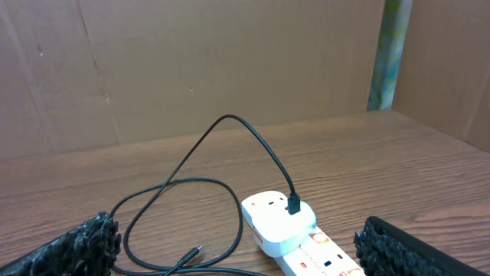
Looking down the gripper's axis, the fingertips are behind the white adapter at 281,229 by 12.3 centimetres.
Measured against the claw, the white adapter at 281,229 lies right.
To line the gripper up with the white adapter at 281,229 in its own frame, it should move 3.9 centimetres right and 12.3 centimetres down.
